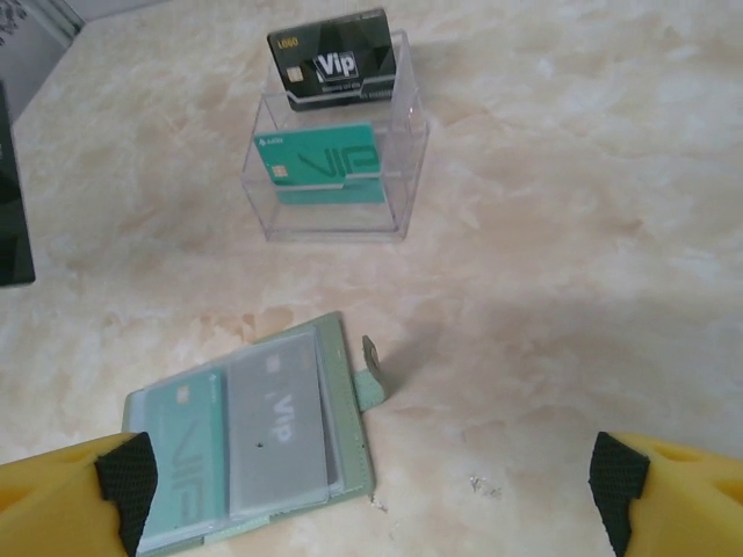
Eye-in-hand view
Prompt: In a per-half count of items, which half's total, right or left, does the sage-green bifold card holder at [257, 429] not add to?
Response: Right.

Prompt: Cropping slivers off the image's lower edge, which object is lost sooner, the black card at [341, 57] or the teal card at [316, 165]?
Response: The teal card.

